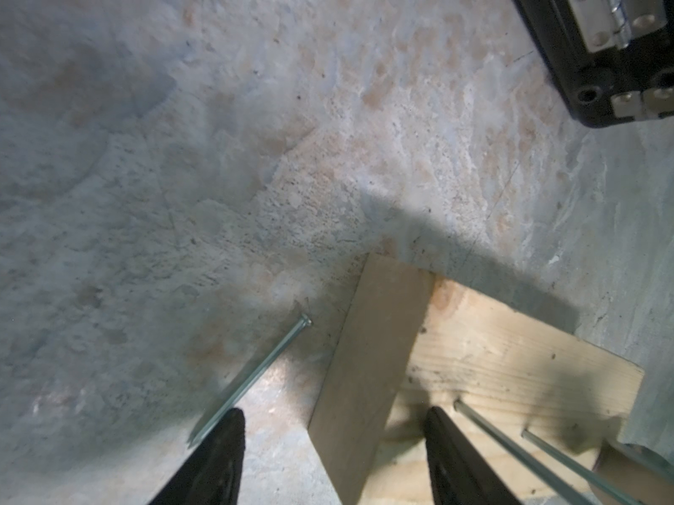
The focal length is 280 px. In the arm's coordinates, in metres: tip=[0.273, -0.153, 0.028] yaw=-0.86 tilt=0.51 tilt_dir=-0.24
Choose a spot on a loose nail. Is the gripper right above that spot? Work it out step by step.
Loose nail: at (254, 376)
Where the gripper would land: (310, 379)
Gap right in the image ≈ -0.022 m
Gap up in the image ≈ 0.007 m
Image right, in the arm's axes = (cos(yaw), sin(yaw)) = (cos(-0.86), sin(-0.86)) = (0.652, -0.758)
Image up, in the arm's axes = (-sin(yaw), cos(yaw)) = (0.758, 0.652)
Move = gap right · image right + gap up · image up = -0.022 · (0.652, -0.758) + 0.007 · (0.758, 0.652) = (-0.009, 0.021) m
Goal = tip + move = (0.273, -0.153) + (-0.009, 0.021) = (0.264, -0.132) m
Distance to move = √((-0.009)² + 0.021²) = 0.023 m
Lined up (within 0.02 m)? 0.023 ≥ 0.02, so no
